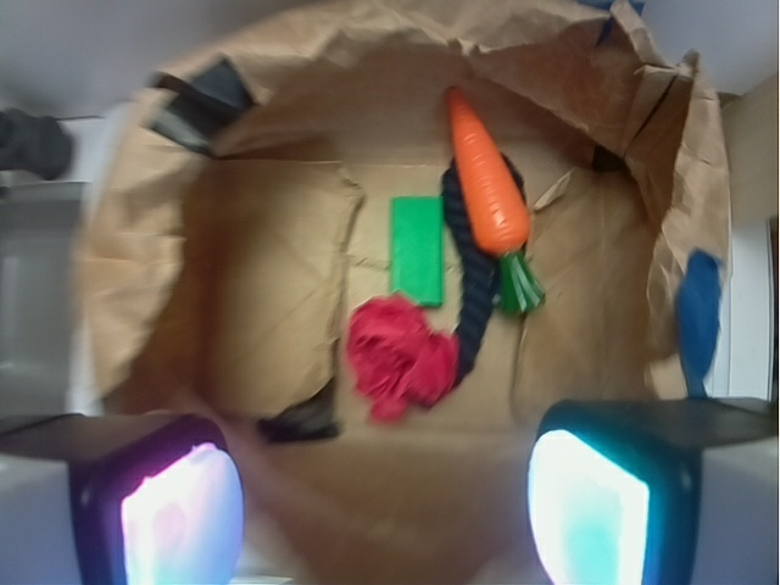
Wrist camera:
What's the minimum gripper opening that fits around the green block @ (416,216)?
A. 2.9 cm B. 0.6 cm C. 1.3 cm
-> A. 2.9 cm
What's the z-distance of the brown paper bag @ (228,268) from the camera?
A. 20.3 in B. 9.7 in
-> B. 9.7 in
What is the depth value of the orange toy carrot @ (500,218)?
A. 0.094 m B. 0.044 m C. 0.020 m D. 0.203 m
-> D. 0.203 m
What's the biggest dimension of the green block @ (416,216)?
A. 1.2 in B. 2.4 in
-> B. 2.4 in
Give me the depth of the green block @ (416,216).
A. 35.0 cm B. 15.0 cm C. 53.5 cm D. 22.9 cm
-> D. 22.9 cm
